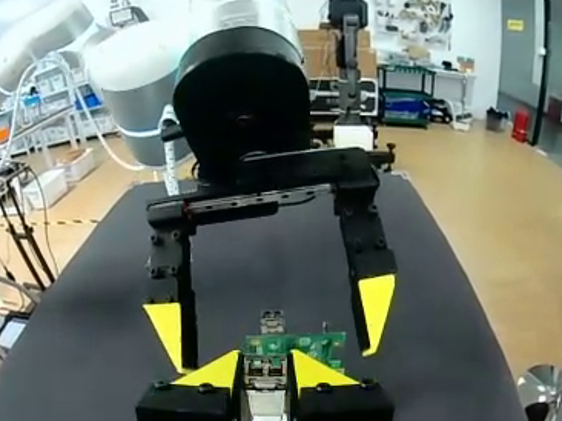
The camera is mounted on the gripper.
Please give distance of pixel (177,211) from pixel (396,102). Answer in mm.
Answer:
3757 mm.
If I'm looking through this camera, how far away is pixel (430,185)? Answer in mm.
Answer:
2288 mm.
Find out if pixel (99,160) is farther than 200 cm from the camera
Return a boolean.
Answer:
True
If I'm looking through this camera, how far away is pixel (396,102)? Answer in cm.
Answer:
343.5 cm.
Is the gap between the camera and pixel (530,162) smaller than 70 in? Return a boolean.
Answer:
False
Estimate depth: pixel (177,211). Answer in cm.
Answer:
18.0 cm.
